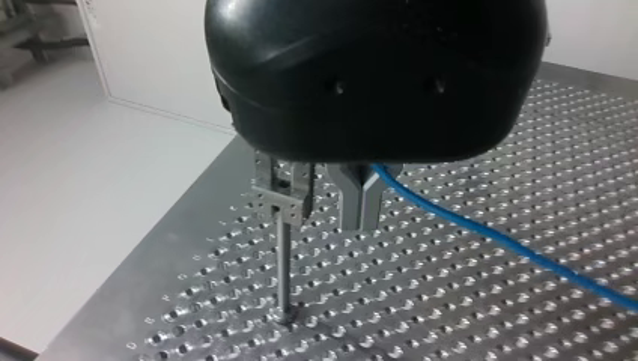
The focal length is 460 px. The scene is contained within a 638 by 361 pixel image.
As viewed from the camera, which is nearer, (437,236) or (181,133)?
(437,236)

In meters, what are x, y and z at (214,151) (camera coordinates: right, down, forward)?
(-0.374, -0.149, 1.559)

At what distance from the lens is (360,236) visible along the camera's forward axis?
390 mm

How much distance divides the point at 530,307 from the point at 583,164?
21.3 centimetres

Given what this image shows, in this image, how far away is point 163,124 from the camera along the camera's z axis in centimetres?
164.8

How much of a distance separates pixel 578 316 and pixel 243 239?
0.873ft

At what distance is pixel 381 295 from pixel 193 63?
4.299 ft

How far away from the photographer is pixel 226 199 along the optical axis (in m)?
0.411

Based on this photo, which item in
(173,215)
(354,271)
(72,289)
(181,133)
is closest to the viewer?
(354,271)

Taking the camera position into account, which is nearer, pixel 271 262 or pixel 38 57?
pixel 271 262

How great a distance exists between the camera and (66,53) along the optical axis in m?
1.978

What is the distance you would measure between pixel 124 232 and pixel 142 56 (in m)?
0.610

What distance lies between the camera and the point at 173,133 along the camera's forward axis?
1.614m

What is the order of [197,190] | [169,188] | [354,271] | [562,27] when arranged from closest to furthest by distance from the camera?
[354,271] → [197,190] → [562,27] → [169,188]

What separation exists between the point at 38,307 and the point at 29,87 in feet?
3.450

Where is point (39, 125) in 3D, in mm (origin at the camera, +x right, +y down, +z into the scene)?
(-993, -241, 1602)

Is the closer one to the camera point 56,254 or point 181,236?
point 181,236

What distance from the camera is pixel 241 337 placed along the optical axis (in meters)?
0.313

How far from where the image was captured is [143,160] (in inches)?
59.18

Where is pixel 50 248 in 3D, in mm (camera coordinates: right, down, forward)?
(-735, 146, 1232)

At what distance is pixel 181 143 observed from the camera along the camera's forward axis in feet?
5.174

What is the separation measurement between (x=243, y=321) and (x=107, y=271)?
3.321ft

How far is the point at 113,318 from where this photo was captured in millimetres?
318
